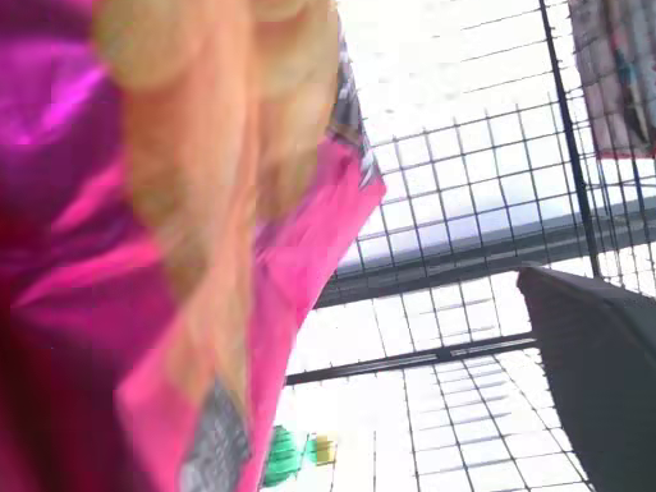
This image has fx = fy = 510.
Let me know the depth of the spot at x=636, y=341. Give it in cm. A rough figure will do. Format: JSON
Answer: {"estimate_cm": 7}
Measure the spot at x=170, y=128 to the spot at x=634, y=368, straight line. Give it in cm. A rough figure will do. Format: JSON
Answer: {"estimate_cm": 7}
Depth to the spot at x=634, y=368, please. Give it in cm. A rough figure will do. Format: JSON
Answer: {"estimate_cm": 7}
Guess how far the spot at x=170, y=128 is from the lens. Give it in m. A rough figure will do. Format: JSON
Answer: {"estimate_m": 0.07}
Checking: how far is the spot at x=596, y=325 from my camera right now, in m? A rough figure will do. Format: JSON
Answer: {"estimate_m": 0.08}
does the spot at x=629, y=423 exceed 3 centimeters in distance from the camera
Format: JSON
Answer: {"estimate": true}
